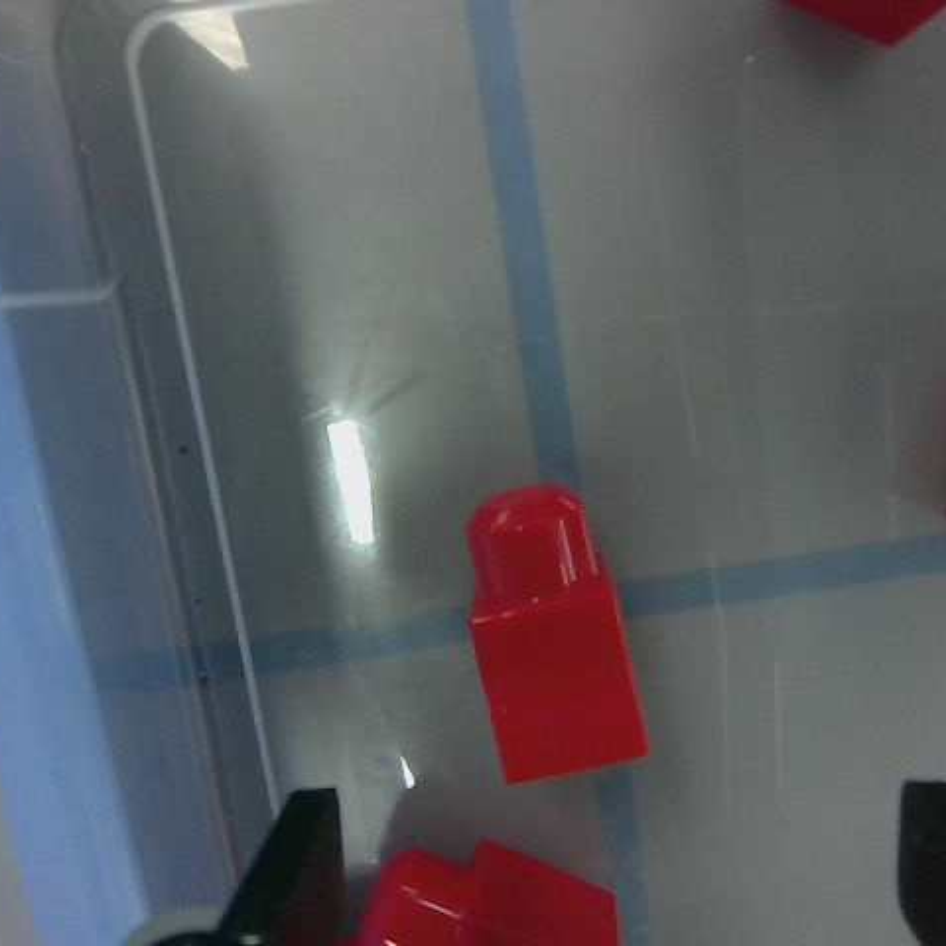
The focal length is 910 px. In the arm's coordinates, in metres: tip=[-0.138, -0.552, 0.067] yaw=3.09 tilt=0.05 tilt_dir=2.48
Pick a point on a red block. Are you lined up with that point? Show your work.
Red block: pixel (548, 631)
Where the gripper would land: (599, 737)
Gap right in the picture ≈ -0.010 m
Gap up in the picture ≈ 0.024 m
Picture right, in the arm's axes = (cos(yaw), sin(yaw)) = (cos(3.09), sin(3.09)) = (-0.999, 0.052)
Picture up, in the arm's axes = (-sin(yaw), cos(yaw)) = (-0.052, -0.999)
Move = gap right × picture right + gap up × picture up = -0.010 × (-0.999, 0.052) + 0.024 × (-0.052, -0.999) = (0.009, -0.024) m
Goal = tip + move = (-0.138, -0.552) + (0.009, -0.024) = (-0.129, -0.576) m
Length of the move = √(0.009² + (-0.024)²) = 0.026 m
Lined up (within 0.02 m)? 0.026 ≥ 0.02, so no
